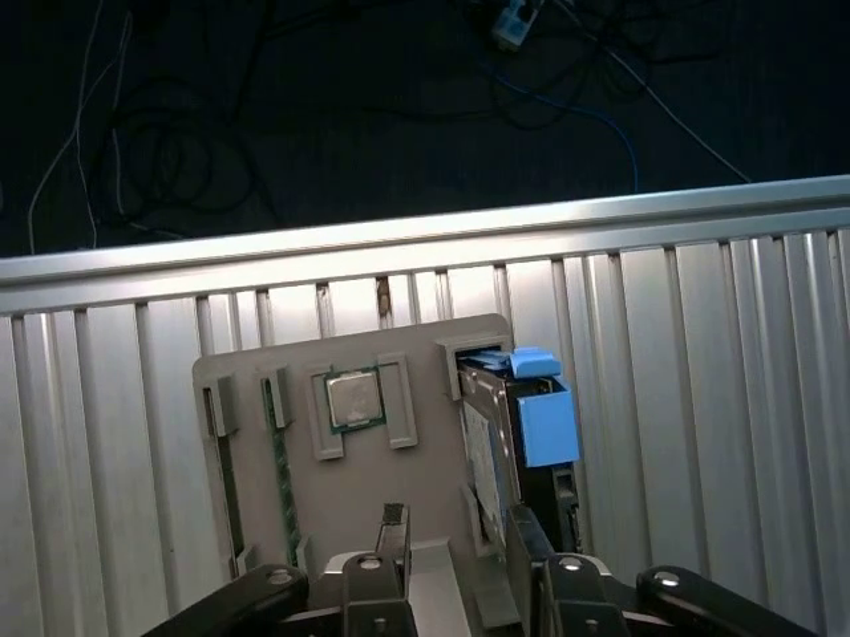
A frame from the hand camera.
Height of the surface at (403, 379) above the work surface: 1.9 centimeters
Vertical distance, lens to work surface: 35.1 centimeters
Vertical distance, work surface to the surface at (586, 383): 0.0 centimeters
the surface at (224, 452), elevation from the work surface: 1.6 centimeters
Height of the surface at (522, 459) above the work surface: 15.6 centimeters
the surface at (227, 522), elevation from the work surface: 2.0 centimeters
